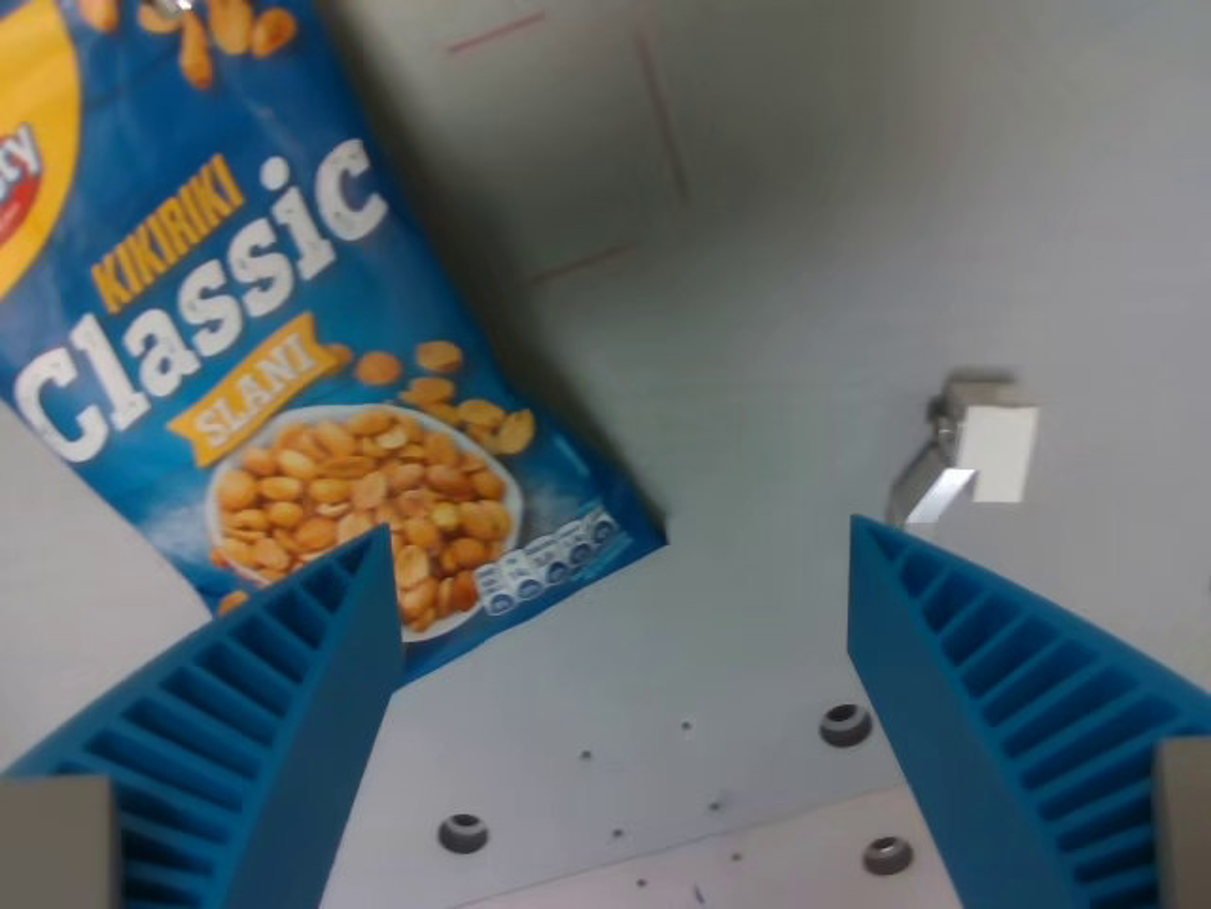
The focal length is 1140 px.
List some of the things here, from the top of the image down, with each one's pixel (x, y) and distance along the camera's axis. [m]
- blue peanut bag: [222, 307], 0.297 m
- small white metal bracket: [982, 438], 0.334 m

